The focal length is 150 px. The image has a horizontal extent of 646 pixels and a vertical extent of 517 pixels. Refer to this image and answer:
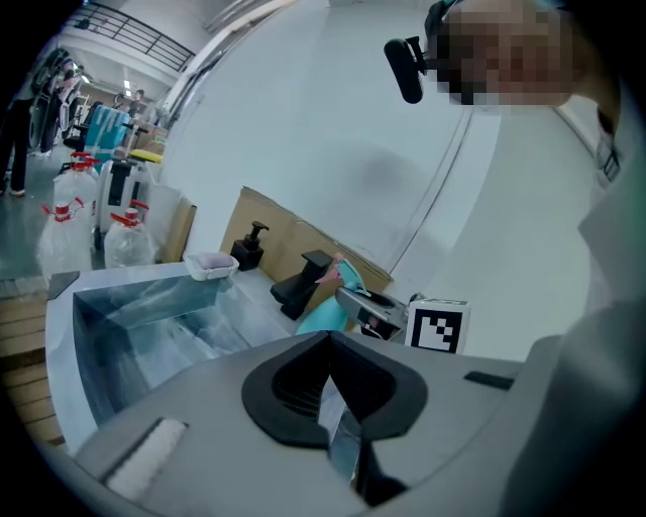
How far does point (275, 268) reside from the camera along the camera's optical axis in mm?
464

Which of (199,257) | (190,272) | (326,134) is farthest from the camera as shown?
(326,134)

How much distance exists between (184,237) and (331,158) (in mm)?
879

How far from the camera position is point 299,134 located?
446mm

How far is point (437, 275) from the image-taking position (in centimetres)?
32.7

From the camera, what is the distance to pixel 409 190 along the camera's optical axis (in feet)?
1.154

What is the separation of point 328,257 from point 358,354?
0.857 feet

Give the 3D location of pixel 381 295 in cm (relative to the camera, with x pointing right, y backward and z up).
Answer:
(10.1, -25.8, -6.7)

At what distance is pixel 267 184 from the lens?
19.58 inches

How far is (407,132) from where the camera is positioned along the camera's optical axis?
334 millimetres

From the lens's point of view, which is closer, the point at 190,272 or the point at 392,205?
the point at 190,272

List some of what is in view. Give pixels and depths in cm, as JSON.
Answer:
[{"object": "soap dish", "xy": [209, 266], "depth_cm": 30.5}]

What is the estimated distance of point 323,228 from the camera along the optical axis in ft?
1.439

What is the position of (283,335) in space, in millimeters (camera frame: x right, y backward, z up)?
(-89, -303, -169)

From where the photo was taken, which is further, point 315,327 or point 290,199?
point 290,199

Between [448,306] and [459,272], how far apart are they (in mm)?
271

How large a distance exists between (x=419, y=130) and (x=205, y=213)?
93.7 centimetres

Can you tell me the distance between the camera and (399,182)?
0.359m
